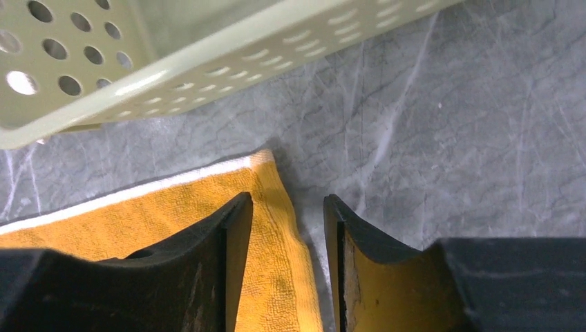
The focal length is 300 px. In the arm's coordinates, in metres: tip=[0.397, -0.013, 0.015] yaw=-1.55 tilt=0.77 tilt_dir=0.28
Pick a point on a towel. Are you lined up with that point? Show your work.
Towel: pixel (106, 227)
Spot straight below the gripper: (291, 198)
Gap right in the image: about -0.125 m
Gap up in the image: about -0.027 m
Image right, in the arm's axes = (cos(yaw), sin(yaw)) = (cos(-1.55), sin(-1.55)) = (0.021, -1.000)
Image up, in the arm's axes = (-sin(yaw), cos(yaw)) = (1.000, 0.021)
Move = gap right * image right + gap up * image up = -0.125 * (0.021, -1.000) + (-0.027) * (1.000, 0.021) = (-0.030, 0.124) m
Goal = tip + move = (0.397, -0.013) + (-0.030, 0.124) = (0.367, 0.111) m
Length of the move = sqrt((-0.030)^2 + 0.124^2) = 0.128 m
Lined up (within 0.02 m)? 0.128 >= 0.02, so no
